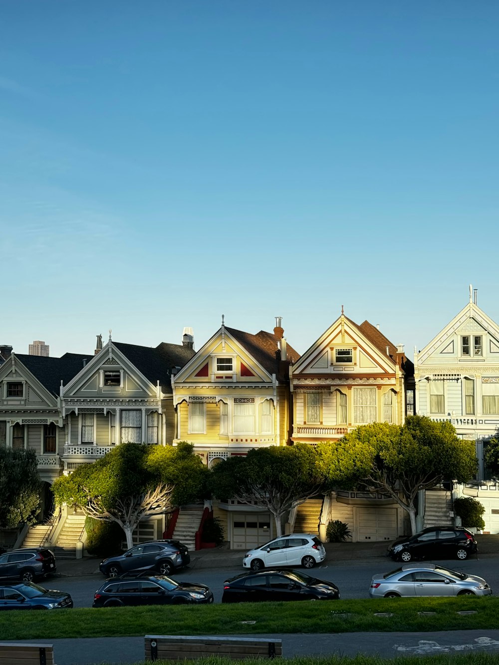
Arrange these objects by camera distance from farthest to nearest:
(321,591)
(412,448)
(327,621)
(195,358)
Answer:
(195,358) > (412,448) > (321,591) > (327,621)

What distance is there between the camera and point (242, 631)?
20766 millimetres

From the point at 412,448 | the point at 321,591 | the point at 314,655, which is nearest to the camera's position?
the point at 314,655

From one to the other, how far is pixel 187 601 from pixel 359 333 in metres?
20.9

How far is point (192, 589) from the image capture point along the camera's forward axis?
90.2 feet

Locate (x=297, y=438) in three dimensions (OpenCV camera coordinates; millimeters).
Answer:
(2876, 6349, 44062)

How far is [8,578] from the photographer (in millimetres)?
36656

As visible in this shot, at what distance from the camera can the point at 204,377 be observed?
45.4m

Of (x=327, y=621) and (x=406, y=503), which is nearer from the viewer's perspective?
(x=327, y=621)

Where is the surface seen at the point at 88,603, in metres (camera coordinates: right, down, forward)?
(-6.71, 11.28, 30.64)

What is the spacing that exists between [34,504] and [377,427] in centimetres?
2056

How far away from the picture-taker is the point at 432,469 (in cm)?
3747

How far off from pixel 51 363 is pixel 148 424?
31.2 ft

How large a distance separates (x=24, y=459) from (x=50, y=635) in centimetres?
2354

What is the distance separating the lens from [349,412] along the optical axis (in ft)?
143

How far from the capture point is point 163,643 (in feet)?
52.9

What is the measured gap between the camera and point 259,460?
39750mm

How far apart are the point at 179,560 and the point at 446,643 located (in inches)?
757

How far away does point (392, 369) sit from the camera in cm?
4281

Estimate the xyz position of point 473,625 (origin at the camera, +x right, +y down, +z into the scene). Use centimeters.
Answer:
(628, 822, 2070)

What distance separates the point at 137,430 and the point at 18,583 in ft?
58.6

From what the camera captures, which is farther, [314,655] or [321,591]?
[321,591]

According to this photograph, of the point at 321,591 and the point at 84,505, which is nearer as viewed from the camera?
the point at 321,591
